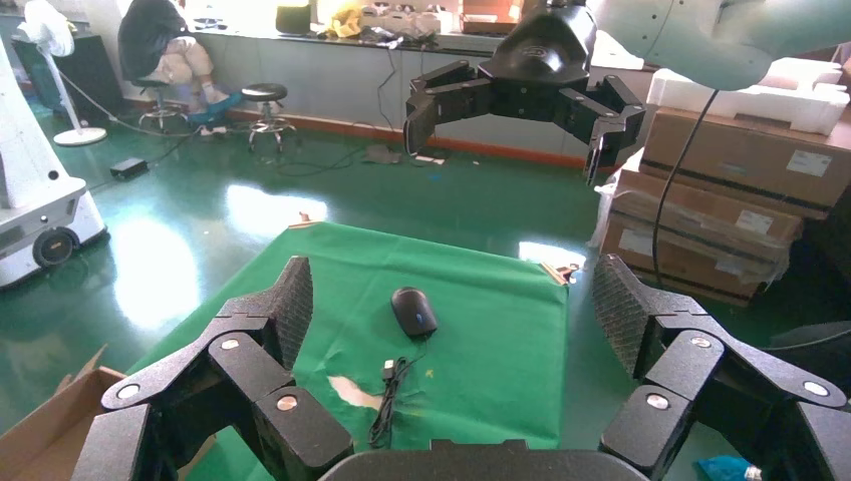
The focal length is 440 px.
Does the mouse seen at column 408, row 301 measure less than 3 cm from side to side?
[A] Yes
[B] No
B
Which is farther away in this picture, the box seen at column 778, row 167 or the mouse seen at column 408, row 301?
[A] the mouse
[B] the box
B
How much does the mouse seen at column 408, row 301 measure along its longest side?
[A] 6.0 cm
[B] 19.3 cm
[C] 8.9 cm
[D] 13.1 cm
C
